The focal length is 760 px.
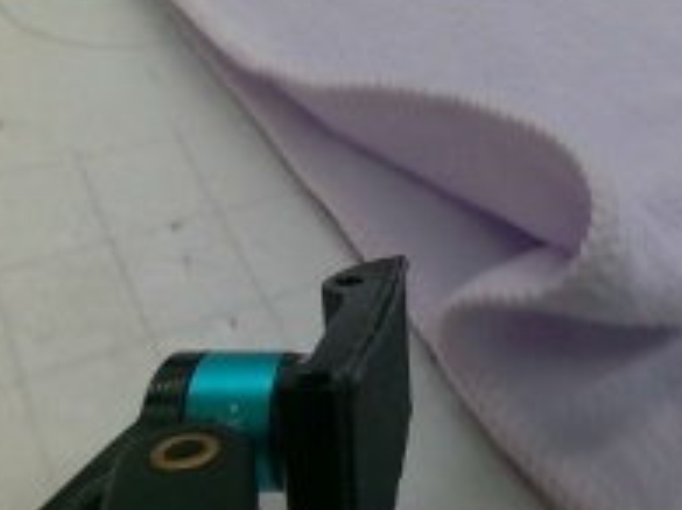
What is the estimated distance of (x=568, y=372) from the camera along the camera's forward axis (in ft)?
0.430

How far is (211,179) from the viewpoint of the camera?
0.527ft

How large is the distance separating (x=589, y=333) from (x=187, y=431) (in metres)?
0.081

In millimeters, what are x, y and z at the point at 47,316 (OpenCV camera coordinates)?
(-47, 10, 137)

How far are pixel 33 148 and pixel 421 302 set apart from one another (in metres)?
0.086

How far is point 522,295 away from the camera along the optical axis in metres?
0.098

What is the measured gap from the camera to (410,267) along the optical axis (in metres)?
0.136

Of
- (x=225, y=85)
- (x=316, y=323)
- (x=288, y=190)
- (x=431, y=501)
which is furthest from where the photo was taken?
(x=225, y=85)

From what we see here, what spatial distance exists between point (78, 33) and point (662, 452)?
6.19 inches

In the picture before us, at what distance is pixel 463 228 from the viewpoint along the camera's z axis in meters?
0.142

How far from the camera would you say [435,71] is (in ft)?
0.618

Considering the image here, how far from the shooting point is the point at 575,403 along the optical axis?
128mm

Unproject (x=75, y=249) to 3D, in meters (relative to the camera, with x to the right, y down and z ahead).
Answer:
(-0.046, -0.001, 0.147)

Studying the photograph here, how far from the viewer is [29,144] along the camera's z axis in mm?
164

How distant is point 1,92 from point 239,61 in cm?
4.8

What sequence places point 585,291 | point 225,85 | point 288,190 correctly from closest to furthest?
point 585,291 < point 288,190 < point 225,85

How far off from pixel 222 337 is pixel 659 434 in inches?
3.07

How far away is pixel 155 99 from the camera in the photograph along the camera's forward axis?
0.577 feet

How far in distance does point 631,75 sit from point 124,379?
0.146 metres

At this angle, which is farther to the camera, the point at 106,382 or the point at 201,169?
the point at 201,169

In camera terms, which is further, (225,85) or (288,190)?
(225,85)

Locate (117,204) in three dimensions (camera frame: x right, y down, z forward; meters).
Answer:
(-0.041, -0.009, 0.155)
